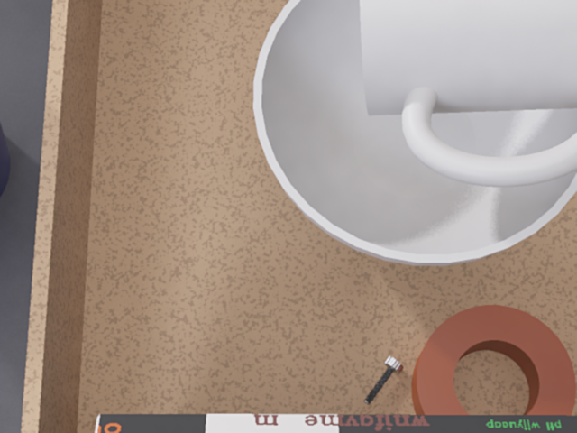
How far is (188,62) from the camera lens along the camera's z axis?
0.49 metres

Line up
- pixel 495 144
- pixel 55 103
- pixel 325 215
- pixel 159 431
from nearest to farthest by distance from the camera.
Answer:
pixel 159 431, pixel 55 103, pixel 325 215, pixel 495 144

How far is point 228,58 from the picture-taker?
0.49 metres

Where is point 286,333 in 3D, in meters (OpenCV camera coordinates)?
(-0.001, 0.046, 0.456)

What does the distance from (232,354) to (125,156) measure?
0.308 ft

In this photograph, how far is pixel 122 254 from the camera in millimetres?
465

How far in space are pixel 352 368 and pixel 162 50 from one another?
15.7 centimetres

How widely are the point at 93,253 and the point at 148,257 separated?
22 mm

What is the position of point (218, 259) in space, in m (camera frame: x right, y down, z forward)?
(-0.028, 0.017, 0.465)

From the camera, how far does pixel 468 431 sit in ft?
1.18

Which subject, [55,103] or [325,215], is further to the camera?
[325,215]

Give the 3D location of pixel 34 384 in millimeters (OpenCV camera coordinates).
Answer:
(-82, 54, 376)

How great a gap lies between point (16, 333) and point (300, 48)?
159mm

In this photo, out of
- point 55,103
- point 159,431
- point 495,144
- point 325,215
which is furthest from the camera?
point 495,144

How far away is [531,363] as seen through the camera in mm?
436

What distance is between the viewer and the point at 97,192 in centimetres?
47.4

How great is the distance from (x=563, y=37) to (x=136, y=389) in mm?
206

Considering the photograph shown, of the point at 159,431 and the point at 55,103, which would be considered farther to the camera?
the point at 55,103

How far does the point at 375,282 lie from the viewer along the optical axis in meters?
0.46

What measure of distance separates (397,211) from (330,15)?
0.08 metres

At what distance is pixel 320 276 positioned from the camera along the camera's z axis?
0.46 m

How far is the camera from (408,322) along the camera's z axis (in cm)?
45.7
